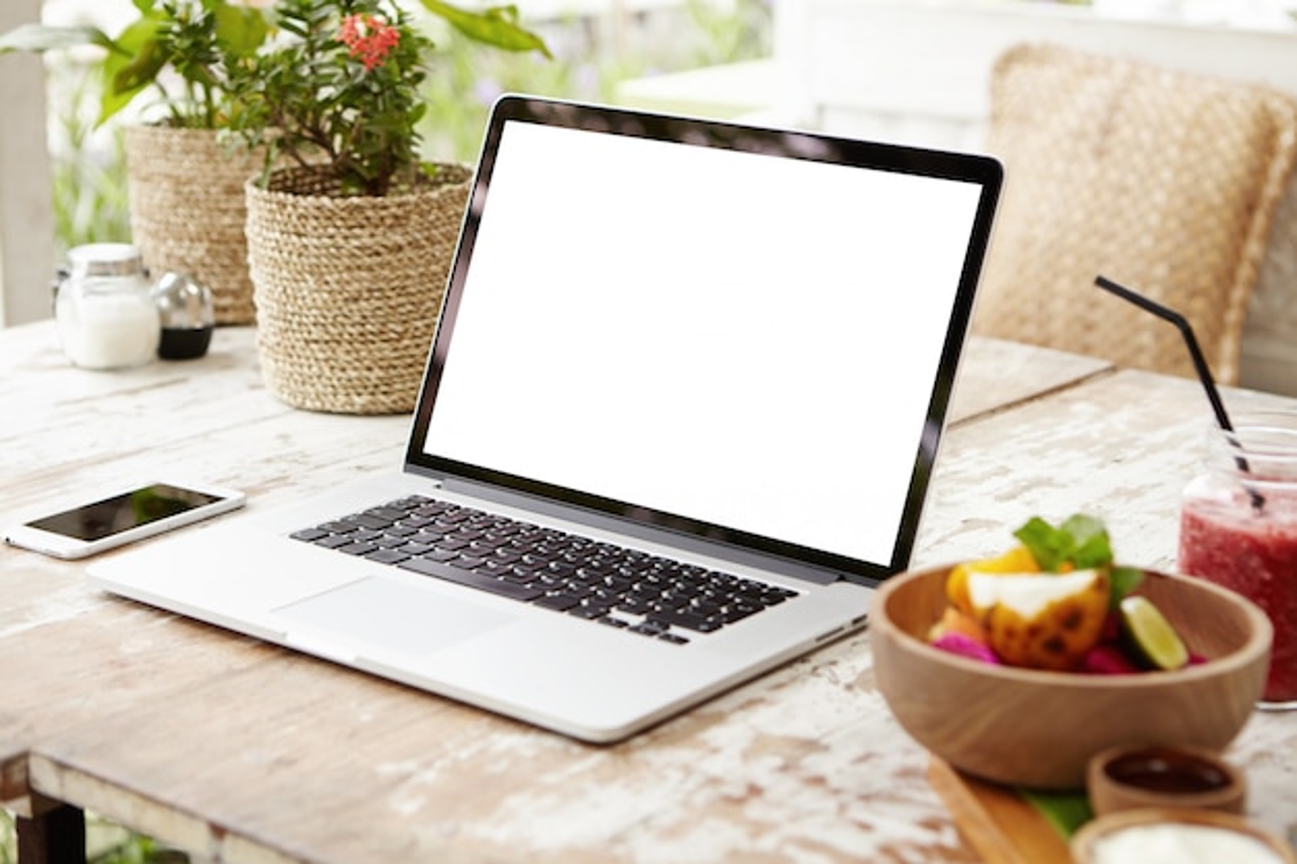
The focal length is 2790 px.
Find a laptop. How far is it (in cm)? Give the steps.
Location: (630, 425)
Opposite edges: (301, 649), (997, 170)
Apparent size = √((997 − 301)² + (649 − 170)²) = 845 px
Real size ≈ 46.6 cm
Depth = focal length × real size ÷ apparent size = 2790 × 46.6 ÷ 845 = 153.9 cm
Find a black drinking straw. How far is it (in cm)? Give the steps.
Location: (1196, 363)
Opposite edges: (1103, 276), (1264, 502)
Apparent size = √((1264 − 1103)² + (502 − 276)²) = 277 px
Real size ≈ 14.1 cm
Depth = focal length × real size ÷ apparent size = 2790 × 14.1 ÷ 277 = 142.0 cm
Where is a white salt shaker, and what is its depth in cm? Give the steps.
Location: (106, 307)
Opposite edges: (100, 243), (112, 367)
Apparent size = √((112 − 100)² + (367 − 243)²) = 125 px
Real size ≈ 8.7 cm
Depth = focal length × real size ÷ apparent size = 2790 × 8.7 ÷ 125 = 194.2 cm
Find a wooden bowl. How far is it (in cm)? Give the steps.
Location: (1065, 701)
Opposite edges: (883, 693), (1264, 676)
Apparent size = √((1264 − 883)² + (693 − 676)²) = 381 px
Real size ≈ 16.8 cm
Depth = focal length × real size ÷ apparent size = 2790 × 16.8 ÷ 381 = 123.0 cm
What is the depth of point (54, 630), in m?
1.458
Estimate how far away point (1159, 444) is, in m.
1.823
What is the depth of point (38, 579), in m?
1.529
